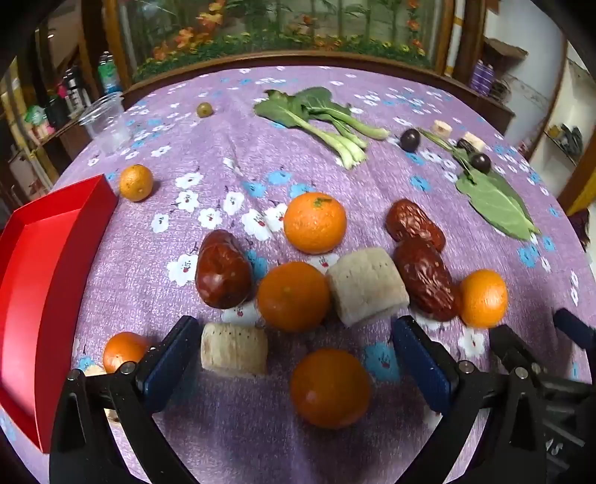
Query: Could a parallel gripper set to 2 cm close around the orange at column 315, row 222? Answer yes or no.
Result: No
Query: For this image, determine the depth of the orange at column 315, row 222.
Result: 120 mm
